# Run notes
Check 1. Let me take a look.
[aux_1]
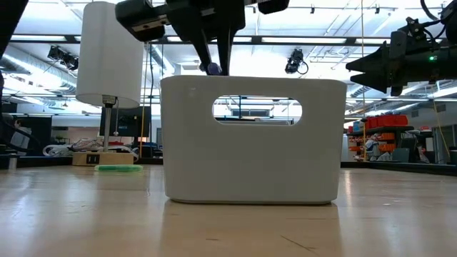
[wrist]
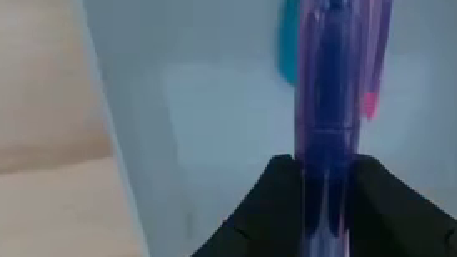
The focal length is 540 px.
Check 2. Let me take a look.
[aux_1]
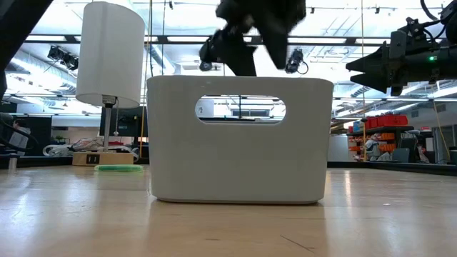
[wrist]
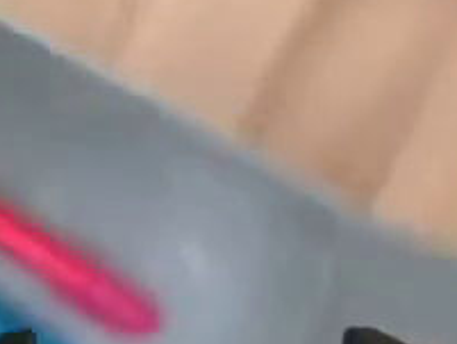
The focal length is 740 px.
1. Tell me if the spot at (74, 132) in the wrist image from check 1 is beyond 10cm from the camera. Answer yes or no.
Yes
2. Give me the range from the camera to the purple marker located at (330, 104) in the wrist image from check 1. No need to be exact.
Approx. 9cm
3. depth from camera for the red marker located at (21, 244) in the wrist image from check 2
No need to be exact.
Approx. 19cm
